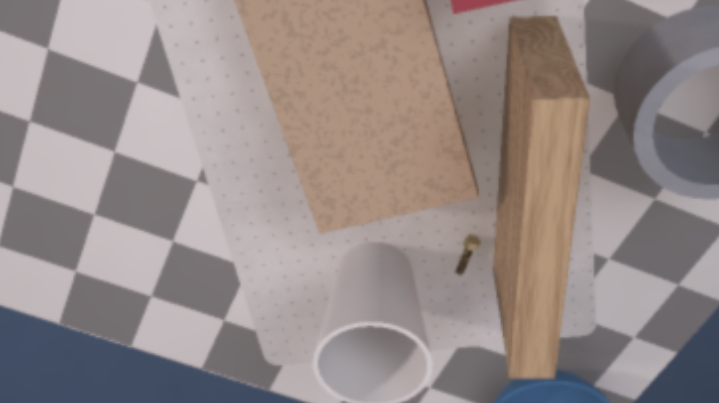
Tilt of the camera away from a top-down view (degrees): 36
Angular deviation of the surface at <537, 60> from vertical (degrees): 0
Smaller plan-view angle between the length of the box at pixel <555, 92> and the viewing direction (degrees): 5
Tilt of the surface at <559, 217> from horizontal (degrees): 0
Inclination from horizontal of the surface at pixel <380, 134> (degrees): 9
